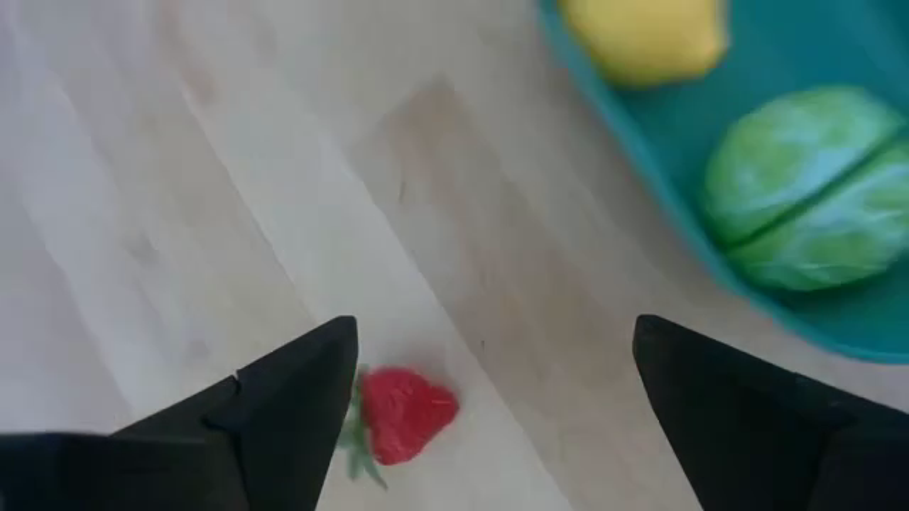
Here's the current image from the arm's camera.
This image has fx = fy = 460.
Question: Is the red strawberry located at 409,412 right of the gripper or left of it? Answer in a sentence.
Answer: To line up with the red strawberry located at 409,412, the gripper must shift left.

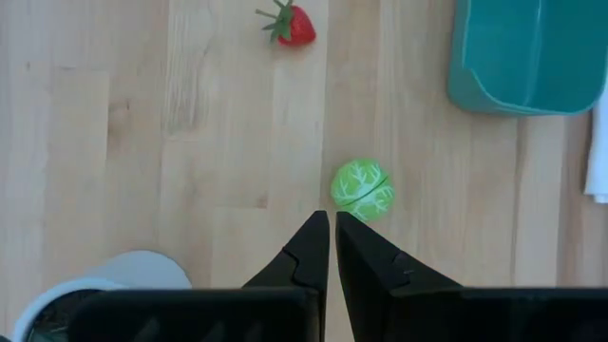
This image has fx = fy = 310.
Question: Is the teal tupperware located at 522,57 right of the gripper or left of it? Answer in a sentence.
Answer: To line up with the teal tupperware located at 522,57, the gripper must shift right.

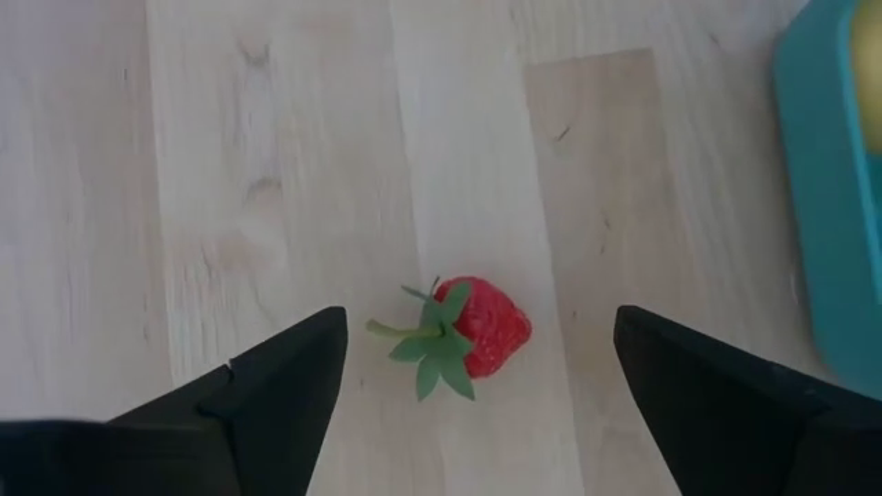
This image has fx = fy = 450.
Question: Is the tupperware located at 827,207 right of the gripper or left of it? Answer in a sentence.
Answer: To line up with the tupperware located at 827,207, the gripper must shift right.

